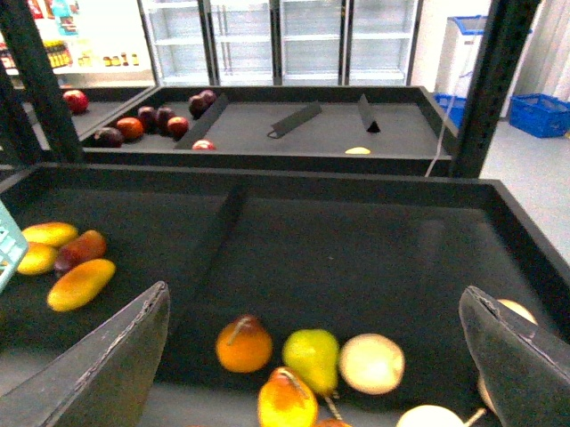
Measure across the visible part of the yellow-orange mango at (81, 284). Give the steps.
Real size ≈ 6.4 cm
Endpoints: (69, 272), (94, 297)
Size in the image = √((94 - 69)² + (297 - 272)²) = 35 px
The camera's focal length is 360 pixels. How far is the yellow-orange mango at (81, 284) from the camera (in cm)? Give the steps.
Distance = focal length × real size / size in the image = 360 × 6.4 / 35 = 65.8 cm
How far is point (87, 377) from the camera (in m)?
0.065
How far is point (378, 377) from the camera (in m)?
0.456
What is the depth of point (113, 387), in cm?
7.2
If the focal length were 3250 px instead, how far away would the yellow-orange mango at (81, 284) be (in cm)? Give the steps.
Distance = focal length × real size / size in the image = 3250 × 6.4 / 35 = 594.3 cm
